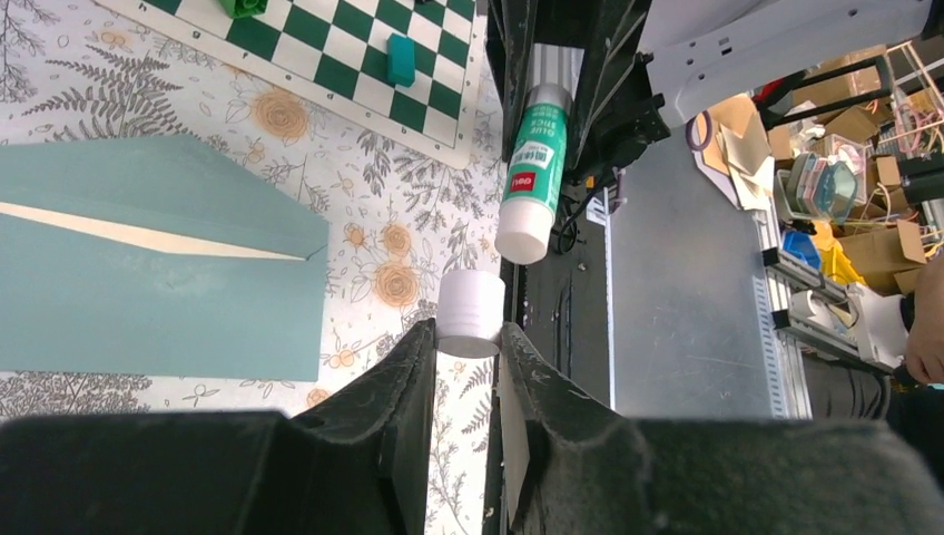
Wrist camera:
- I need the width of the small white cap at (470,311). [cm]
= 1.8
